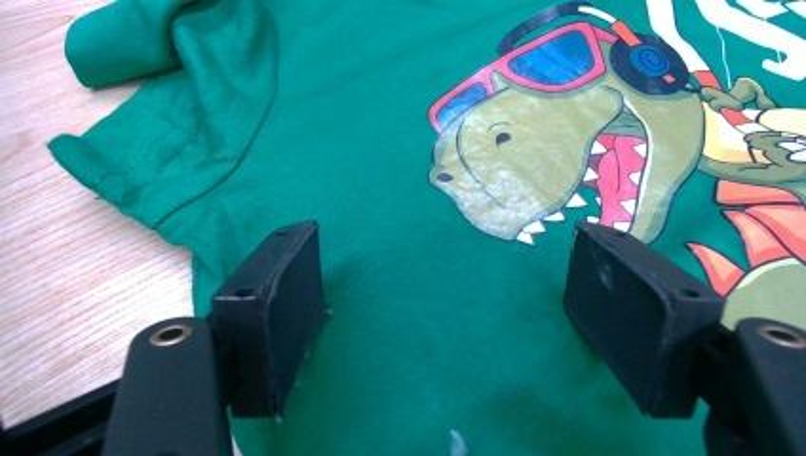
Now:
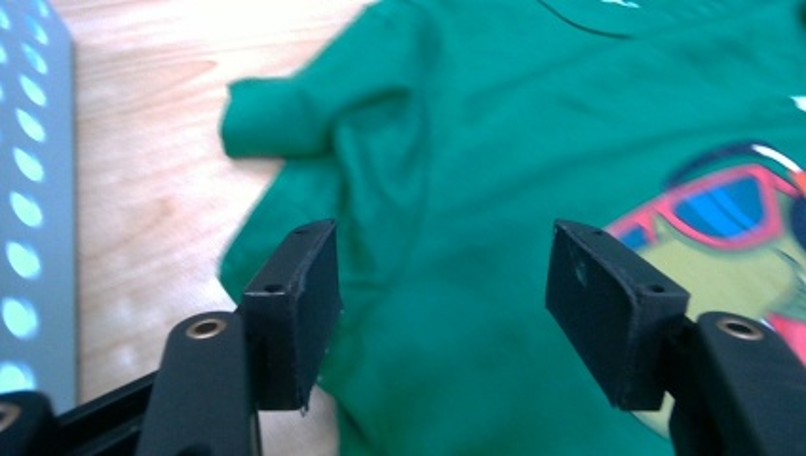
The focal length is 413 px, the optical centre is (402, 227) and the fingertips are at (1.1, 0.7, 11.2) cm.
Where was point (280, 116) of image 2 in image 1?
[119, 29]
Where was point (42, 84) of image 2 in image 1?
out of view
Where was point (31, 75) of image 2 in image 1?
out of view
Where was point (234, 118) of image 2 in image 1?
[76, 38]
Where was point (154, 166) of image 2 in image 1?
[12, 107]
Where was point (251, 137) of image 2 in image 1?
[98, 57]
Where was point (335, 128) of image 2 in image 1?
[173, 31]
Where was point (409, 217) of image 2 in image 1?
[259, 103]
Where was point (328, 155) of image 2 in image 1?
[179, 65]
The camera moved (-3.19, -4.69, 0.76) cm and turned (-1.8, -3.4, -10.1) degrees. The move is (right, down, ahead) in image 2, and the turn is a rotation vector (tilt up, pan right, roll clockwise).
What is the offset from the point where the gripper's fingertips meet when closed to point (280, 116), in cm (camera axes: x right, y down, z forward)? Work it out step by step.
In image 1: (119, 29)
Lens distortion: small
Without the rotation = (119, 29) rotated by (1.8, 3.4, 10.1) degrees = (188, -24)
Disparity in y = -24 - 116 = -140 px
Pixels from centre = -24 - 227 = -251 px
Depth = (focal length × move down - pixels from centre × move ahead) / disparity = (413 × (-4.69) - (-251) × 0.76) / (-140) = (-1936.97 - (-190.76)) / (-140) = -1746.21 / (-140) = 12.5 cm
Right of the camera = (x - centre x) × depth / focal length = (280 - 402) × 12.5 / 413 = -3.7 cm
Down from the camera = (y - centre y) × depth / focal length = (116 - 227) × 12.5 / 413 = -3.4 cm
From the fingertips = (right, down, depth) - fingertips = (-3.7, -3.4, 12.5) - (1.1, 0.7, 11.2) = (-4.8, -4.1, 1.3) cm
Would closing now pinch that exact spot? no
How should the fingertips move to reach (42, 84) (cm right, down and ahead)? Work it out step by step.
In image 1: out of view, so can't triangulate
Depth by eye ≈ 12.9 cm
Right of the camera = (x - centre x) × depth / focal length = (42 - 402) × 12.9 / 413 = -11.2 cm
Down from the camera = (y - centre y) × depth / focal length = (84 - 227) × 12.9 / 413 = -4.5 cm
From the fingertips = (right, down, depth) - fingertips = (-11.2, -4.5, 12.9) - (1.1, 0.7, 11.2) = (-12.3, -5.2, 1.7) cm
Would closing now pinch that exact spot? no
